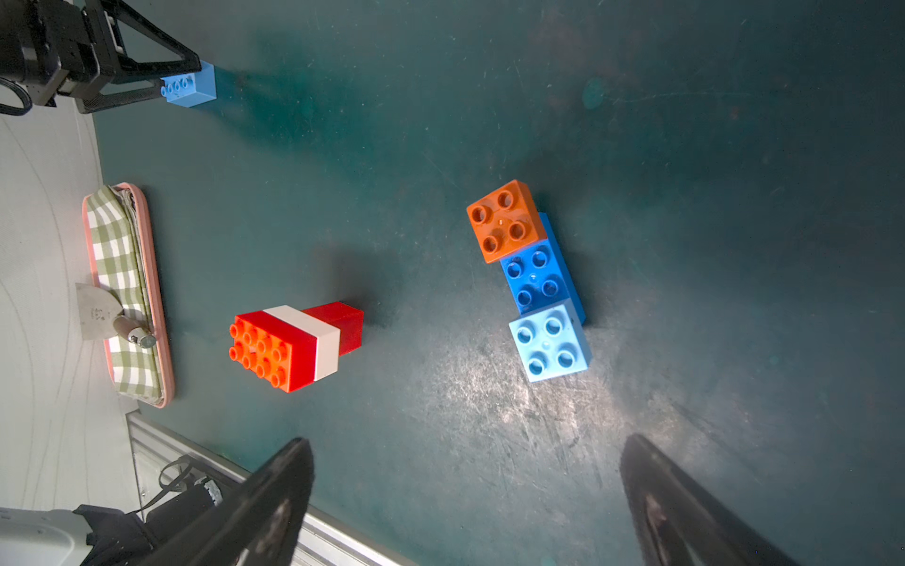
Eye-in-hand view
Relative to my fingers, the orange brick at (x=504, y=217) is on my right.
From the hand's current position, the blue brick at (x=551, y=343) is to the right.
For the fingers to point right at the orange brick at (x=504, y=217), the wrist-cam view says move up.
The along-axis distance from the fingertips to the orange brick at (x=504, y=217) works out to 10.2 cm.
The forward offset of the blue brick at (x=551, y=343) from the gripper's fingertips along the tool axis is 7.0 cm.
